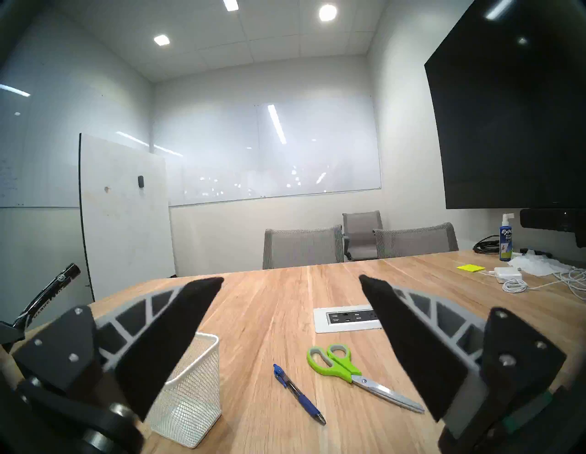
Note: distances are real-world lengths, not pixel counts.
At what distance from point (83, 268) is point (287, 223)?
7.123ft

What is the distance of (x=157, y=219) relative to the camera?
97.44 inches

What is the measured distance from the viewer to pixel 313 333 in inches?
17.60

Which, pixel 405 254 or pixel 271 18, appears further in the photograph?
pixel 271 18

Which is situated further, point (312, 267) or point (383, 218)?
point (383, 218)

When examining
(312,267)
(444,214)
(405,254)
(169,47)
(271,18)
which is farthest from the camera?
(169,47)

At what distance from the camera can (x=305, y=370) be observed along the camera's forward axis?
0.33 meters

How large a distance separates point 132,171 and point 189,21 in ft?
5.42

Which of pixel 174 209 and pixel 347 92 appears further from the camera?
pixel 174 209

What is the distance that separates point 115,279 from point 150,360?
238.9 centimetres

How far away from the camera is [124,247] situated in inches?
77.00

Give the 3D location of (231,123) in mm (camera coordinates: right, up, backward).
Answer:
(-762, 1264, -2799)

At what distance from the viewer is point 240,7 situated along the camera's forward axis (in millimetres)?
1806

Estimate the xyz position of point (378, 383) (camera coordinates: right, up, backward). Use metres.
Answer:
(0.127, -0.233, -0.284)

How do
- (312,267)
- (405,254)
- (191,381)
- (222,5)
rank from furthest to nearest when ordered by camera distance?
(222,5) → (405,254) → (312,267) → (191,381)

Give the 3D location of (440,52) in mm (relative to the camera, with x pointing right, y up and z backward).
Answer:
(859, 958, -1038)

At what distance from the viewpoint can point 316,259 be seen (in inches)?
46.99

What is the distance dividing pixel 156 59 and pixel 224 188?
184.2 centimetres

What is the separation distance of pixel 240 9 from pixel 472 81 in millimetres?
2183

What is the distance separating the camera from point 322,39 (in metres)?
2.37

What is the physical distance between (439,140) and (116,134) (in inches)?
120.91

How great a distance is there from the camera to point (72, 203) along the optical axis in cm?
165.5

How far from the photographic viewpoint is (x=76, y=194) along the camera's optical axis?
1.70 m
